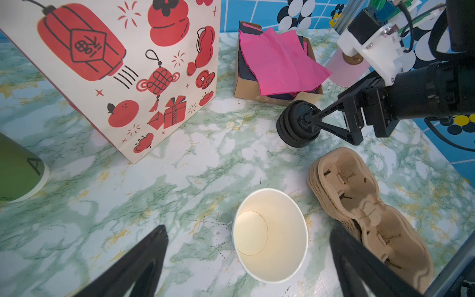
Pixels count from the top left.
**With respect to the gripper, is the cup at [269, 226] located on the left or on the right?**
It's right for the cup at [269, 226].

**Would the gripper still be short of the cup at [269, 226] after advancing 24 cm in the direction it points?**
No

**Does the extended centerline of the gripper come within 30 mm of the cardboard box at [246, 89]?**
Yes

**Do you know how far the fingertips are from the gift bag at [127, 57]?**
Close to 19.5 cm.

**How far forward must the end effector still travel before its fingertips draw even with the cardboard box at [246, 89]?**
Close to 32.0 cm.

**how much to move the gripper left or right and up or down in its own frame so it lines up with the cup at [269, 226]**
It's 4.0 cm right and 16.2 cm down in the gripper's frame.

